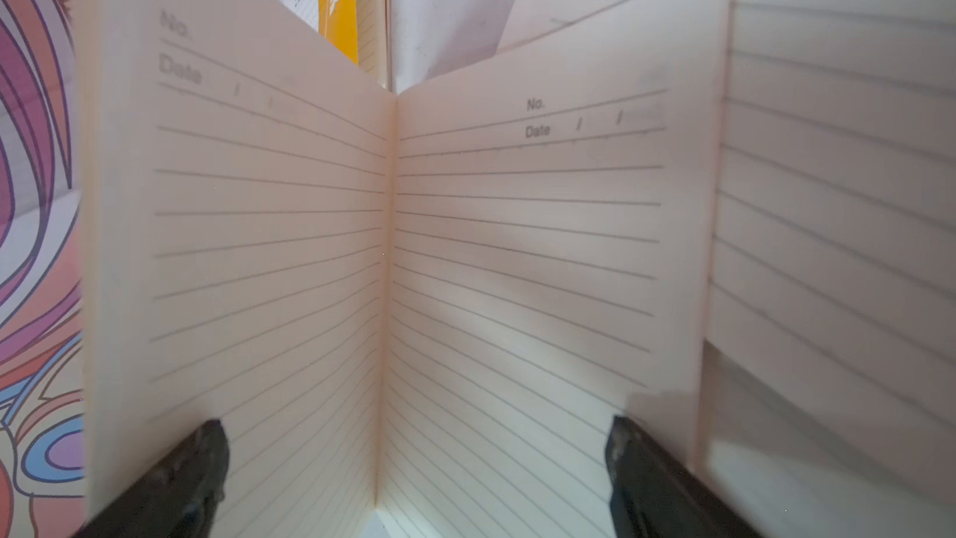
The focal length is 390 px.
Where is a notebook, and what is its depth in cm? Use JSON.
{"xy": [404, 281], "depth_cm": 18.4}
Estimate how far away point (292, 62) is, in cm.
11.7
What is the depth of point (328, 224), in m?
0.140
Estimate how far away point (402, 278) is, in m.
0.185
